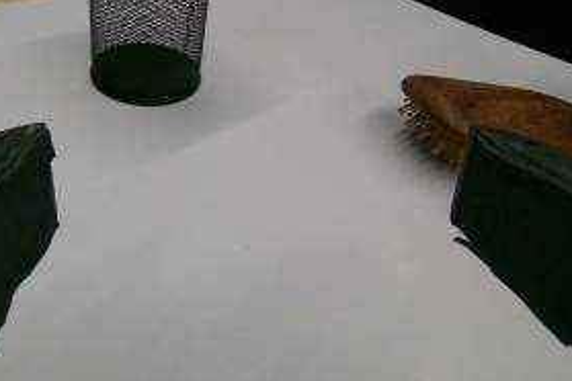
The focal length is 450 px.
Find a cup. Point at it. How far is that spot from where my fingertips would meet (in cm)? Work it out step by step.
Where the fingertips would meet: pixel (265, 151), depth ≈ 11.2 cm
Cup: pixel (134, 46), depth ≈ 28.4 cm
Forward = object depth - fingertip depth = 28.4 - 11.2 = 17.2 cm
Right of the fingertips ≈ -6.8 cm
Down from the fingertips ≈ -6.4 cm
Total distance = √(forward² + right² + down²) = √(17.2² + (-6.8)² + (-6.4)²) = 19.6 cm
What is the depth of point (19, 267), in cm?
7.7
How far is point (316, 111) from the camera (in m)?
0.339
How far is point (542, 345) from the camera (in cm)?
20.7
